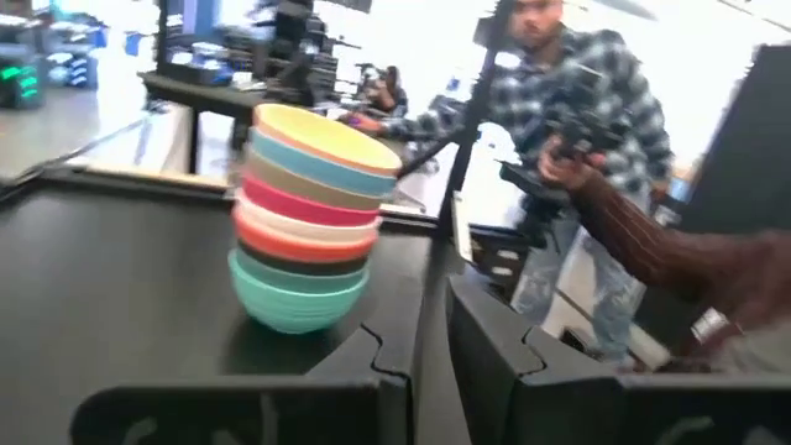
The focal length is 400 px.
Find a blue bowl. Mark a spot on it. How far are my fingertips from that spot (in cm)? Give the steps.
Where the fingertips would meet: at (435, 296), depth ≈ 11.0 cm
Blue bowl: at (361, 183), depth ≈ 36.7 cm
Forward = object depth - fingertip depth = 36.7 - 11.0 = 25.7 cm
Right of the fingertips ≈ -4.4 cm
Down from the fingertips ≈ -5.9 cm
Straight-line distance = sqrt(forward^2 + right^2 + down^2) = sqrt(25.7^2 + (-4.4)^2 + (-5.9)^2) = 26.7 cm
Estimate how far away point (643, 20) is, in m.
2.403
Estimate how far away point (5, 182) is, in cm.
55.3
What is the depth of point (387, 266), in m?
0.642
